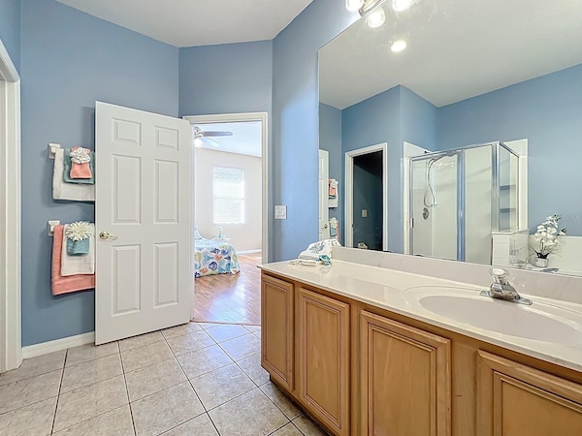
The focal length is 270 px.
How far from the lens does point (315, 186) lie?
6.86 ft

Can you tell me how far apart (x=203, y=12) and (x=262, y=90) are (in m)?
0.75

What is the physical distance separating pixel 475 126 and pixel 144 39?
285cm

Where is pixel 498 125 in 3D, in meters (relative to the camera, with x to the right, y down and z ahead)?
(0.90, -0.40, 1.19)

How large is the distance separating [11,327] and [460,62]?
320 cm

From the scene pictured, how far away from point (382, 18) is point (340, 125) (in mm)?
631

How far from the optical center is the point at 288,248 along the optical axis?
2.36 m

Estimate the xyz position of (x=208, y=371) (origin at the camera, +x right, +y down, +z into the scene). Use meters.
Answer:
(-0.57, 1.05, 1.83)

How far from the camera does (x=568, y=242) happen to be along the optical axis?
102cm

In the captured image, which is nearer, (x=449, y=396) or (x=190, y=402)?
(x=449, y=396)

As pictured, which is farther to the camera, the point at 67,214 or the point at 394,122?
the point at 67,214

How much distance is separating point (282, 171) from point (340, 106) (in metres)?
0.78

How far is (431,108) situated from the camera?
1.41 m

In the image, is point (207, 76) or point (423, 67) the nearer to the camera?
point (423, 67)

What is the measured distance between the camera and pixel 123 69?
7.90 feet

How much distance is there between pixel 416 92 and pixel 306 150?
91cm

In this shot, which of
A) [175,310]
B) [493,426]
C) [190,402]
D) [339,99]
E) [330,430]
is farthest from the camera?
[175,310]

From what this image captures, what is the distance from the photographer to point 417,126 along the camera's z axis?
1475mm

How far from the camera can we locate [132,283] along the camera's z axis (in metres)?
2.33

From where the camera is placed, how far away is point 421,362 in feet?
2.87

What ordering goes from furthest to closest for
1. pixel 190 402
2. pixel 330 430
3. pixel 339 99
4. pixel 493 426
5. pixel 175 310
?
pixel 175 310 > pixel 339 99 > pixel 190 402 > pixel 330 430 > pixel 493 426

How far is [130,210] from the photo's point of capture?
2.31 meters

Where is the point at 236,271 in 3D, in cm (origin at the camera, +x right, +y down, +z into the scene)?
(-99, 96, 483)
